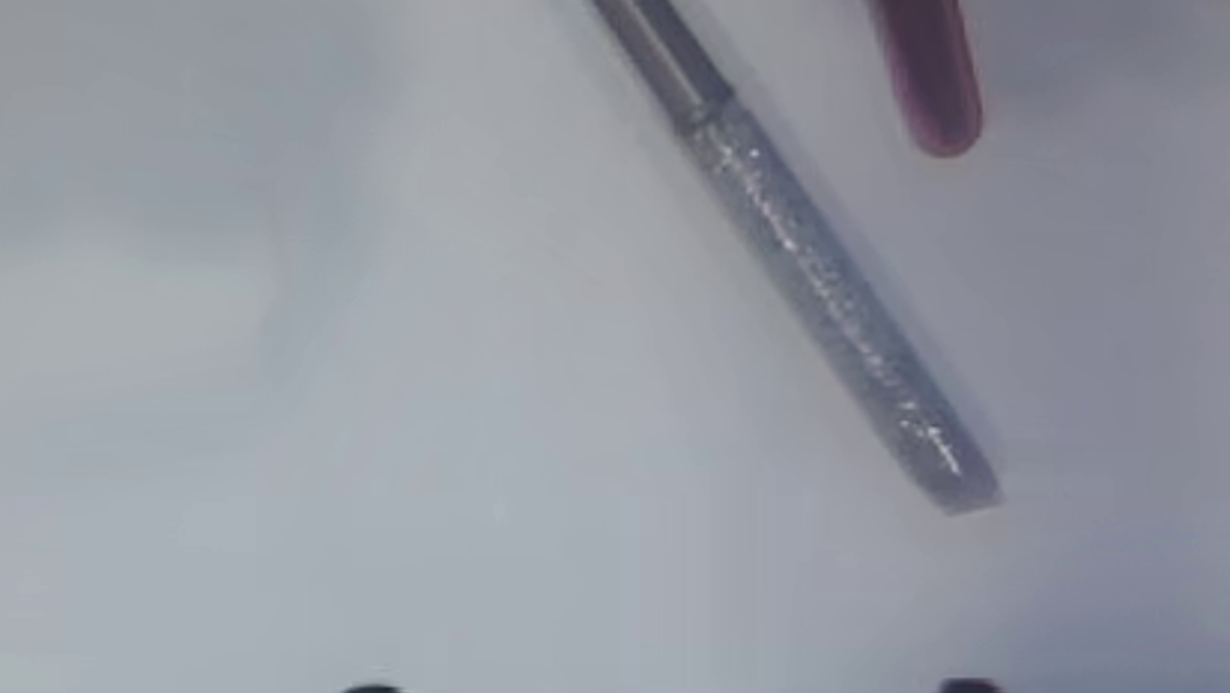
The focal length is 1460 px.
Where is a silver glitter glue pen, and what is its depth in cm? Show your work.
Pixel: (729, 141)
Edges: (761, 263), (825, 220)
Span in the image = √((825 - 761)² + (263 - 220)²) = 77 px
Real span ≈ 1.5 cm
Distance = focal length · real span / span in the image = 1460 · 1.5 / 77 = 28.4 cm
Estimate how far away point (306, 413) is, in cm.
28.7
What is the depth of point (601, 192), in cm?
28.7
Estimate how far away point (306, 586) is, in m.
0.292
